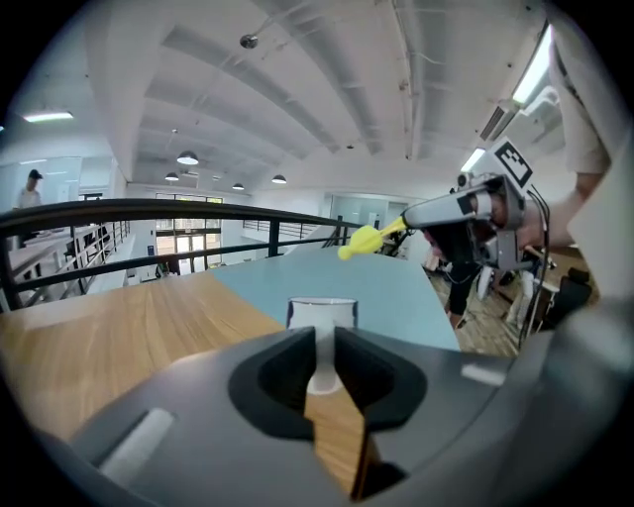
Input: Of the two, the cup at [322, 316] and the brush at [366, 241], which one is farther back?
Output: the brush
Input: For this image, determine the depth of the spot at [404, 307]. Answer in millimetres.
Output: around 427 millimetres
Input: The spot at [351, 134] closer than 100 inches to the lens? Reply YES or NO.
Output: NO
